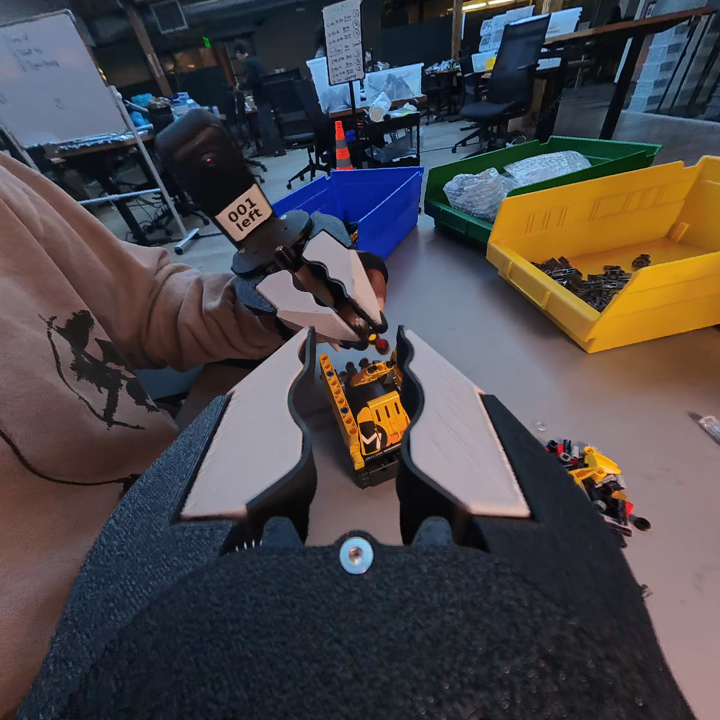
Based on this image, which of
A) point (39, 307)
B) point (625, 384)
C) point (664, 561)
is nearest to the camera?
point (664, 561)

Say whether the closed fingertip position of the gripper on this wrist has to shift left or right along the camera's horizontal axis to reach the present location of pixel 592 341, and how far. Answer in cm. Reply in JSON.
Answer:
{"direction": "right", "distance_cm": 23.1}

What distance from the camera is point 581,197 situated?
39.9 cm

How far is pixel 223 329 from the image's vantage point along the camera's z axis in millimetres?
329

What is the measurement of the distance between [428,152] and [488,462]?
5098 millimetres

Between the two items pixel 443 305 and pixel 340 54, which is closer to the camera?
pixel 443 305

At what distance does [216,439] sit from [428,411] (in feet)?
0.189

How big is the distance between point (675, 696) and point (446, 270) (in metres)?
0.489

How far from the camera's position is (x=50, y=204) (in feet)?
0.957

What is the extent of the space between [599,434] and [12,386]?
0.423 meters

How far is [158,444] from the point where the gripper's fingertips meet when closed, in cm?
23.6

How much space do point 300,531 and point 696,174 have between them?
645mm

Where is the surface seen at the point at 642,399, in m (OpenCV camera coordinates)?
(0.249, 0.035, 0.266)

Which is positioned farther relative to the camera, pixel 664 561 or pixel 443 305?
pixel 443 305

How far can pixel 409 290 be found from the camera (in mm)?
456

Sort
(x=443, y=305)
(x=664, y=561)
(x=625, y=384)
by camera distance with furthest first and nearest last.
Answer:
(x=443, y=305)
(x=625, y=384)
(x=664, y=561)

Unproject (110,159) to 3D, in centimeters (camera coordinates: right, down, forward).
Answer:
(-223.0, -179.4, 270.4)

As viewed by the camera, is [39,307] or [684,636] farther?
[39,307]

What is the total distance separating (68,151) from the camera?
2.370 meters

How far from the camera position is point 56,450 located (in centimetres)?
20.2

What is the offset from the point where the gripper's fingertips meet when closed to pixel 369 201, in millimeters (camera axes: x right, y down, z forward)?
(22, -329, 502)

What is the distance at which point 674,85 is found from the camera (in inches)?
150.89

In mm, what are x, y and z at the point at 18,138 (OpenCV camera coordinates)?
(-2550, -1656, 2256)

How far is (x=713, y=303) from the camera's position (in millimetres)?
284

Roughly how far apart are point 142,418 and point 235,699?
0.960 ft

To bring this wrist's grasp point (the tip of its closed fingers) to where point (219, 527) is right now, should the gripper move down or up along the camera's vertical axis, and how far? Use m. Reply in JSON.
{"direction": "down", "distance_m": 0.047}

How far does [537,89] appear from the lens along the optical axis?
3.360 m
